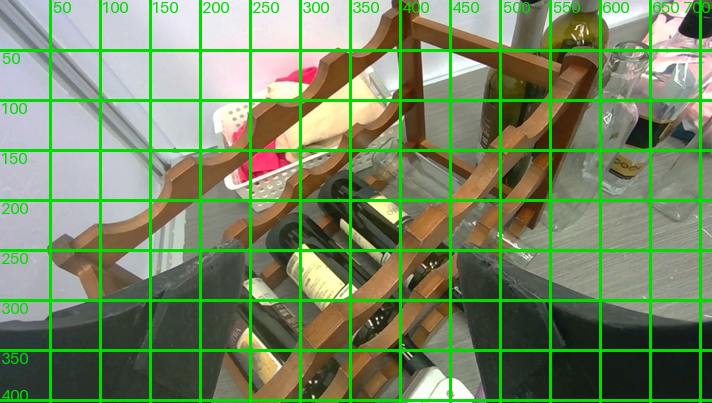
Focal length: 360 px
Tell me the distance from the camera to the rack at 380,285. roughly 24.8 centimetres
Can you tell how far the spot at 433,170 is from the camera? roughly 51.9 centimetres
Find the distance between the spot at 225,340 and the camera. roughly 12.8 centimetres
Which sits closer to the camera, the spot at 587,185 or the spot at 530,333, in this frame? the spot at 530,333
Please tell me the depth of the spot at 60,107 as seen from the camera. roughly 54.6 centimetres
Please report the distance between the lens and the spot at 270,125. roughly 36.0 centimetres
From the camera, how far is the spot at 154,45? roughly 58.1 centimetres
